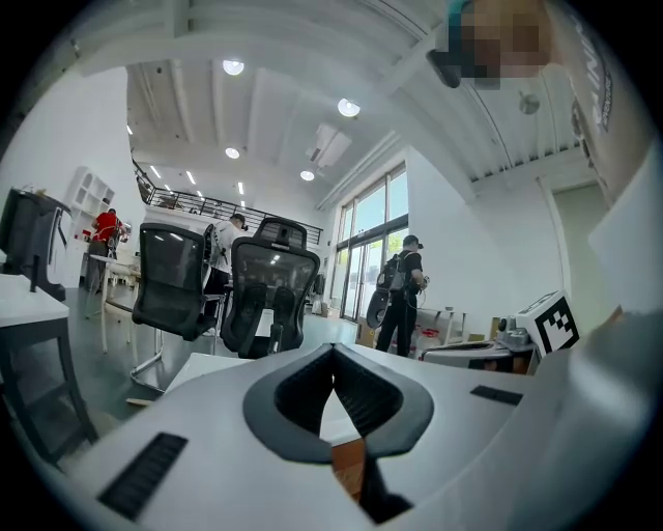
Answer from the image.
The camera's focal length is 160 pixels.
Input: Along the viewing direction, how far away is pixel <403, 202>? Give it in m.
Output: Around 3.44 m
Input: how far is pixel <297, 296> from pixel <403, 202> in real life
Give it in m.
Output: Around 3.61 m
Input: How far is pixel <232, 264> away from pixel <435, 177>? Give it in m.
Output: Around 3.37 m
